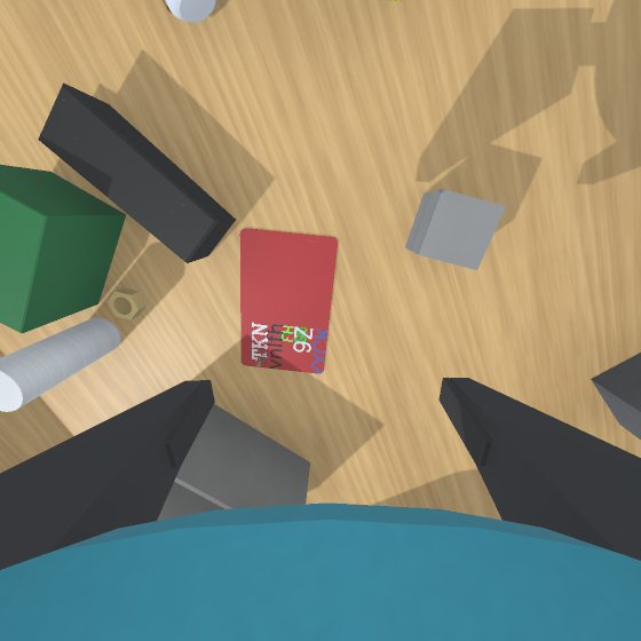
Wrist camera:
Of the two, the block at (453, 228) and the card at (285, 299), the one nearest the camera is the block.
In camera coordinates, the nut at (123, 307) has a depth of 175 mm.
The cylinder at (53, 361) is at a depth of 143 mm.
